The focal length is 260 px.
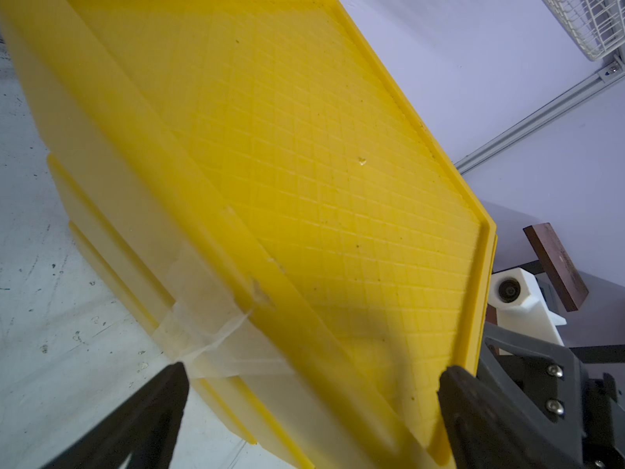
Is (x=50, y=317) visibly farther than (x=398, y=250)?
Yes

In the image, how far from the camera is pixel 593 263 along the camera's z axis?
1.747ft

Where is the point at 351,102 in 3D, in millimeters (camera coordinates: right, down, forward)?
(23, -72, 153)

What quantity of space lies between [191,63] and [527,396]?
241mm

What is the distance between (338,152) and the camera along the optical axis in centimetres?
13.0

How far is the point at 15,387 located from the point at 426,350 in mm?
280

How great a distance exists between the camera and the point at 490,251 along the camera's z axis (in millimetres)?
178

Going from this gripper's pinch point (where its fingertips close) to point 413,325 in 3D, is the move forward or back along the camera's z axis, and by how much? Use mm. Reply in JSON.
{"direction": "forward", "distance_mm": 20}

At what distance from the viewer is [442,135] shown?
0.593m

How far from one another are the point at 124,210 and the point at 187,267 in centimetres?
3.4

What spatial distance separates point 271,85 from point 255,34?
0.092ft

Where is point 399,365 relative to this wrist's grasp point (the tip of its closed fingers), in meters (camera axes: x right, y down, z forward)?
(0.032, -0.002, 0.007)

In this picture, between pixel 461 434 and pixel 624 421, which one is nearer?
pixel 461 434

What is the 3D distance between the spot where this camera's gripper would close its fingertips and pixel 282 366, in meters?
0.020

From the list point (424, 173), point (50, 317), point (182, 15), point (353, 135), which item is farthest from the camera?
point (50, 317)

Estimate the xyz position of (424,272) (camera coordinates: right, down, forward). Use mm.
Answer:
(58, 19, 135)

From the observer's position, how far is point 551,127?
0.593 meters

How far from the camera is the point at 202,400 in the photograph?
0.804 feet

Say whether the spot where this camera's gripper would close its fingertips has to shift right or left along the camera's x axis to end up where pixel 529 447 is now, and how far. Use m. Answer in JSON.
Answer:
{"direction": "right", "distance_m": 0.050}

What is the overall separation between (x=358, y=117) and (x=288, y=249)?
0.317 feet

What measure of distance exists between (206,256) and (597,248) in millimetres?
763

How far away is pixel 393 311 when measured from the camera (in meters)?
0.112

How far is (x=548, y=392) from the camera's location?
0.512 feet

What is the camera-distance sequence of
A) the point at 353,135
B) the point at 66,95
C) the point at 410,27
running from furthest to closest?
the point at 410,27 > the point at 353,135 > the point at 66,95

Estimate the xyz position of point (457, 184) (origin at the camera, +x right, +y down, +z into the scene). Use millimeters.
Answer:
(106, -35, 191)

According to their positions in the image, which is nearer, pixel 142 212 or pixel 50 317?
pixel 142 212

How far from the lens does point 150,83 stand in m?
0.086
